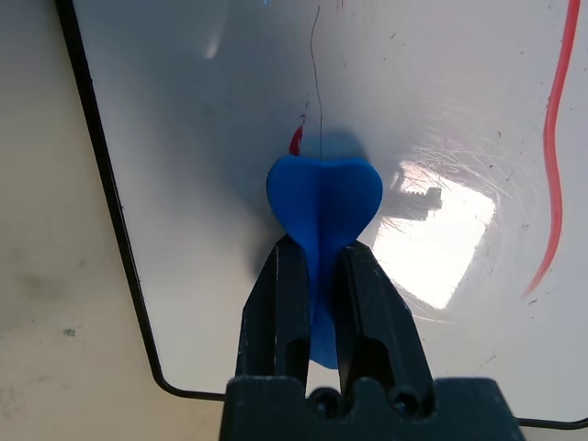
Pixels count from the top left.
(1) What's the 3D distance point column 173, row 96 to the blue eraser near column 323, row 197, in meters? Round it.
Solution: 0.06
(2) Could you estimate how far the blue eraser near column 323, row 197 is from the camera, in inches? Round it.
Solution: 4
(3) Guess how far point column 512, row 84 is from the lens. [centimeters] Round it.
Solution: 12
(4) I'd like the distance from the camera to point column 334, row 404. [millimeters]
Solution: 67
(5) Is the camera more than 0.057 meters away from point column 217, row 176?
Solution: Yes
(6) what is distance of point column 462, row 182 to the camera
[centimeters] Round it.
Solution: 13
